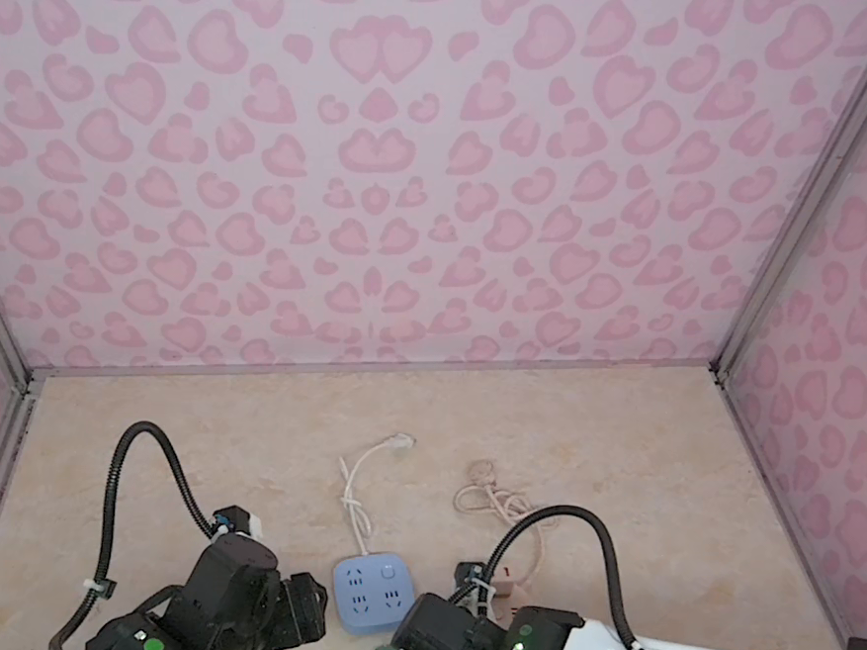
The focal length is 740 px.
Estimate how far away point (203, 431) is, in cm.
115.8
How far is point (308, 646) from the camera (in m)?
0.713
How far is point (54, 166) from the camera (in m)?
0.992
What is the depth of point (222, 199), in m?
1.030
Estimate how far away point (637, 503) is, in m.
1.066
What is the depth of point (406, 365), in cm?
126.1
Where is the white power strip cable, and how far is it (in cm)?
(399, 441), 111.2 cm
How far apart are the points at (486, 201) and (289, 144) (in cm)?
28.6
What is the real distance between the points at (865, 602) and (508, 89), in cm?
80.4
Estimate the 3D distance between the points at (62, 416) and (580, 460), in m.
0.814
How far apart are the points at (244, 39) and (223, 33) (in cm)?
2.5
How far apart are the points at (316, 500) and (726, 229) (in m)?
0.710
